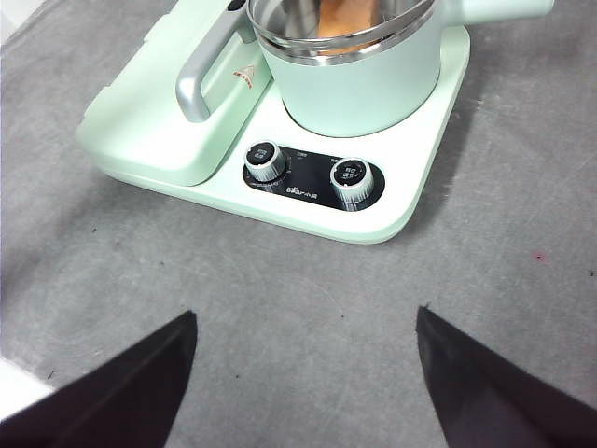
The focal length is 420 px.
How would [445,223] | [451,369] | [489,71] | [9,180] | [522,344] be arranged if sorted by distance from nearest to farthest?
[451,369] → [522,344] → [445,223] → [489,71] → [9,180]

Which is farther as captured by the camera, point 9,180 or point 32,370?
point 9,180

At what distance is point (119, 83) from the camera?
0.461m

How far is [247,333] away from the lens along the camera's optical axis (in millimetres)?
369

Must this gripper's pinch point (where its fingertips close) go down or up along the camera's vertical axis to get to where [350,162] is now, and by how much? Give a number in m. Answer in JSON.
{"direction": "up", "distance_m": 0.078}

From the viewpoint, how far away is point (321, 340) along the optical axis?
0.350 metres

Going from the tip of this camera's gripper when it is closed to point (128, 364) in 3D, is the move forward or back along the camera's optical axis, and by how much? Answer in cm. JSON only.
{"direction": "back", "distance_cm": 3.3}

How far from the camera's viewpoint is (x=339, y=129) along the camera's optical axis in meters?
0.372

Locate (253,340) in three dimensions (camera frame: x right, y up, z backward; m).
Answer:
(-0.046, -0.102, -0.365)

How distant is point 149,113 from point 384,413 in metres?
0.345

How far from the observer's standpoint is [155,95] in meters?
0.430

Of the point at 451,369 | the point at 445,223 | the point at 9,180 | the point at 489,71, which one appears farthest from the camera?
the point at 9,180

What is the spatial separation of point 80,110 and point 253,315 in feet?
1.420

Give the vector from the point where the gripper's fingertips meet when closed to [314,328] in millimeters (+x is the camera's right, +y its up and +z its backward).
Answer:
(6, -60, -234)

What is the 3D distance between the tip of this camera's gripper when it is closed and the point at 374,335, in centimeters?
23.3

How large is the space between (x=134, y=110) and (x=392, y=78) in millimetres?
259

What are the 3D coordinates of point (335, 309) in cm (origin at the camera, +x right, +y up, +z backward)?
(2.5, -7.4, -36.0)

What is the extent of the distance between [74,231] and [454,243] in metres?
0.415

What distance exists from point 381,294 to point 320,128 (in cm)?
15.7

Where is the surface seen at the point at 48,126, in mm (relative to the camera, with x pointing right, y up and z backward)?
(-370, 138, -607)

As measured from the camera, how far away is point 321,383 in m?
0.333

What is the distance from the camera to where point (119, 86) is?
0.457m

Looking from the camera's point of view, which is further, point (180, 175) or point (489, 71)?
point (489, 71)

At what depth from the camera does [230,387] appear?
349 millimetres

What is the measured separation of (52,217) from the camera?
0.508m

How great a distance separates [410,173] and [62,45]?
26.60 inches

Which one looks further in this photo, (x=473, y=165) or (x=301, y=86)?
(x=473, y=165)
